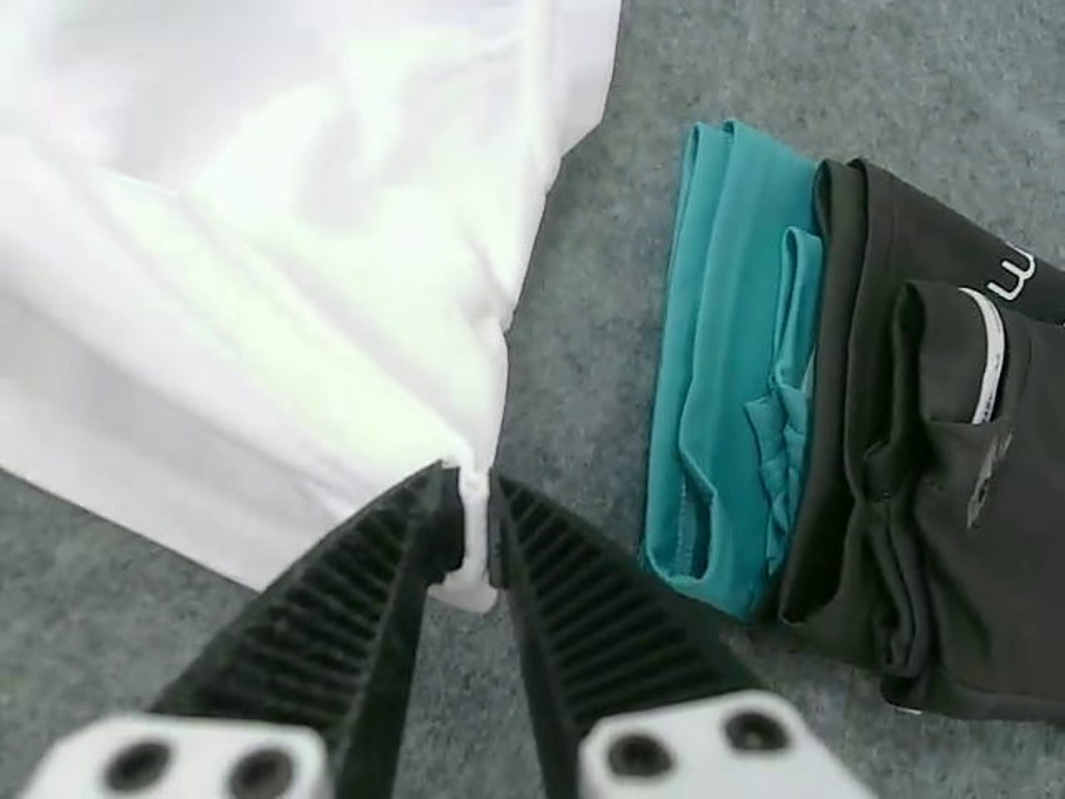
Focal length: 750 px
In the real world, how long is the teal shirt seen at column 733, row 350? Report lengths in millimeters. It measures roughly 146 mm.
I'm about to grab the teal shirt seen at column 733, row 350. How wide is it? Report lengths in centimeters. The teal shirt seen at column 733, row 350: about 4.5 cm.
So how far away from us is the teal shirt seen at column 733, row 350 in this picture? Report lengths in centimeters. About 22.4 cm.
